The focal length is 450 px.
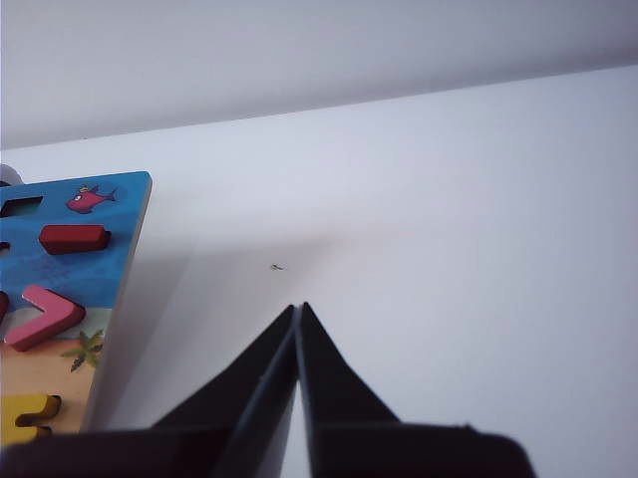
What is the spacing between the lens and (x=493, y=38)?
1.565ft

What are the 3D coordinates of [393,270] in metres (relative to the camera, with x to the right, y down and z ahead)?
(0.041, 0.020, 0.271)

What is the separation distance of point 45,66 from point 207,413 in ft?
1.905

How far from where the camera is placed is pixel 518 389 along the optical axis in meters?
0.196

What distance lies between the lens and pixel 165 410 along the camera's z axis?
0.703ft

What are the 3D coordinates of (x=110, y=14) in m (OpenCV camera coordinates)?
(-0.225, -0.234, 0.477)

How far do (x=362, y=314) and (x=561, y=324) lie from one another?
3.84 inches

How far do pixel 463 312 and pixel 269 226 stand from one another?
0.155 metres

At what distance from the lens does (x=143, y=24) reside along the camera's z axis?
1.582ft

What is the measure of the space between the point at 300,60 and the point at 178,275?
305 millimetres

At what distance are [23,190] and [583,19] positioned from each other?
1.714 ft

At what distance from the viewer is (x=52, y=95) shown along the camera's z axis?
536 millimetres

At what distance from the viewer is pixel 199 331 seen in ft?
0.832

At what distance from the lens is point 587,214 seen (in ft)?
0.940

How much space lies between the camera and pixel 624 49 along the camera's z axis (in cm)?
47.6

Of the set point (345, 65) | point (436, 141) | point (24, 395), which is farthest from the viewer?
point (345, 65)

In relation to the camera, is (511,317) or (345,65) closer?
(511,317)

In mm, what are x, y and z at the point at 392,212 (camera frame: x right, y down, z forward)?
(48, -18, 322)

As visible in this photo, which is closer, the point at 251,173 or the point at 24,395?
the point at 24,395

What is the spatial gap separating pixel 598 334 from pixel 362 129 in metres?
0.296

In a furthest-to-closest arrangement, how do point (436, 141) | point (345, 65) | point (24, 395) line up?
1. point (345, 65)
2. point (436, 141)
3. point (24, 395)

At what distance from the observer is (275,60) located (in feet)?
1.645

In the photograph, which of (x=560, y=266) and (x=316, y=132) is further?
(x=316, y=132)
